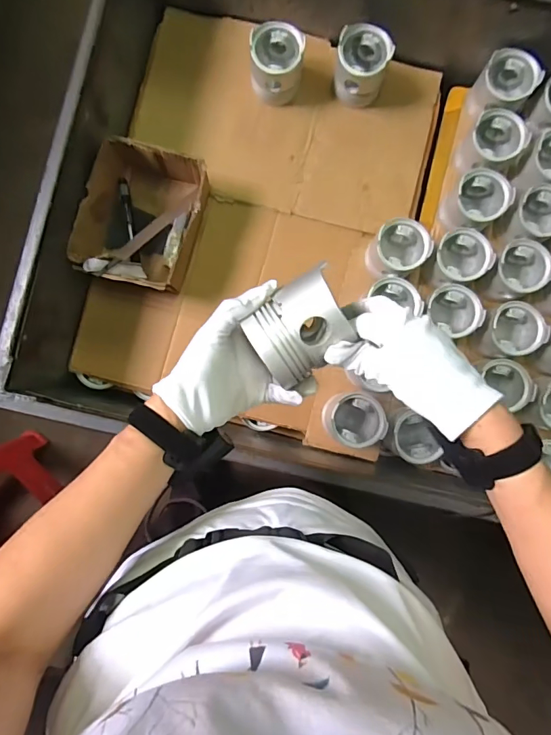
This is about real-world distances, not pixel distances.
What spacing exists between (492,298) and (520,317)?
53 mm

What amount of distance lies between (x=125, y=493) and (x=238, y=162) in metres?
0.622

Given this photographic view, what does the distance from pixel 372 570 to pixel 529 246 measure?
23.12 inches

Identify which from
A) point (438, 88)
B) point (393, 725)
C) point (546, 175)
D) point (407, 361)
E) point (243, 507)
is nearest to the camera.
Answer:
point (393, 725)

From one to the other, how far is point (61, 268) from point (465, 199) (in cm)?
64.1

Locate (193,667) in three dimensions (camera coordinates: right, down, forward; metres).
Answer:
(-0.048, 0.178, 0.264)

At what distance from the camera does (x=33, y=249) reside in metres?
0.609

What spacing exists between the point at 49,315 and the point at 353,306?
0.474m

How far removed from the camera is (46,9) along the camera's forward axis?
1386 mm

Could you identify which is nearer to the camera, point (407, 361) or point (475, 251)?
point (407, 361)

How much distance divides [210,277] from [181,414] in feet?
1.392

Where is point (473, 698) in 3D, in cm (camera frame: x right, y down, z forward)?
(14.3, 23.9, 32.2)

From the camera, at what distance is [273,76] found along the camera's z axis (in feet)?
2.346

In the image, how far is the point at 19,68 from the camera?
142.2 centimetres

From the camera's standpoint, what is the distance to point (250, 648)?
26.6 cm

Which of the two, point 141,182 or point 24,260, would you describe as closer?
point 24,260

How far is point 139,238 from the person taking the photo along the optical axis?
0.722 meters

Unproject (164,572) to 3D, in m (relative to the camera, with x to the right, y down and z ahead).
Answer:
(-0.087, 0.161, 0.350)

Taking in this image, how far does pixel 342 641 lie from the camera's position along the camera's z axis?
0.292 metres

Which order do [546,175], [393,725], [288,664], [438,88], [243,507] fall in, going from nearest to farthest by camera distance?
1. [393,725]
2. [288,664]
3. [243,507]
4. [546,175]
5. [438,88]

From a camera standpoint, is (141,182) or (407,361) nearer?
(407,361)

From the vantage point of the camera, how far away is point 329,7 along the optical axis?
71.8 centimetres

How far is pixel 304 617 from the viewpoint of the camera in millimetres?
297
